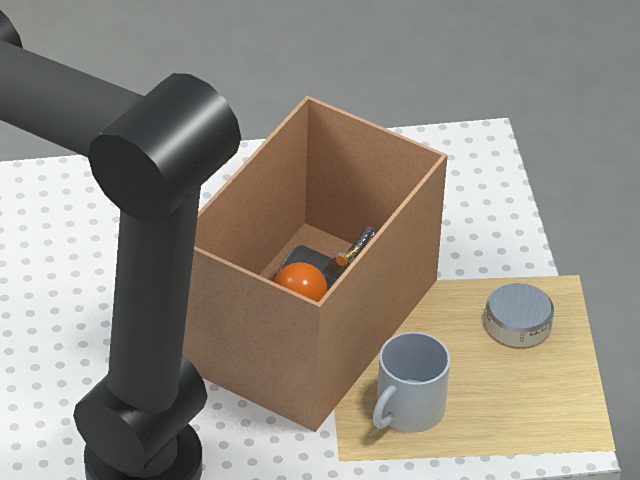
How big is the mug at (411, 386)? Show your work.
True size ≈ 11.9 cm
Edges: (407, 431), (417, 332)
Apparent size = √((417 - 407)² + (431 - 332)²) = 100 px
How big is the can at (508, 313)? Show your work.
True size ≈ 8.4 cm
Edges: (485, 310), (552, 319)
Apparent size = √((552 - 485)² + (319 - 310)²) = 68 px
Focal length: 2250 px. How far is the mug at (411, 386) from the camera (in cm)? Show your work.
Depth = focal length · true size / apparent size = 2250 · 11.9 / 100 = 267.8 cm
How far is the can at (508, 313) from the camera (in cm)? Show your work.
Depth = focal length · true size / apparent size = 2250 · 8.4 / 68 = 277.9 cm
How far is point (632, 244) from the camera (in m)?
3.886
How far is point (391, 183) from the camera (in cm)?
280.8
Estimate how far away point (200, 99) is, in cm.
222.9
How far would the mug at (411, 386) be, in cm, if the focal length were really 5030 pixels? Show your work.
Depth = focal length · true size / apparent size = 5030 · 11.9 / 100 = 598.6 cm
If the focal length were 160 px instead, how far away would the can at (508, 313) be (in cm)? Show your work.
Depth = focal length · true size / apparent size = 160 · 8.4 / 68 = 19.8 cm
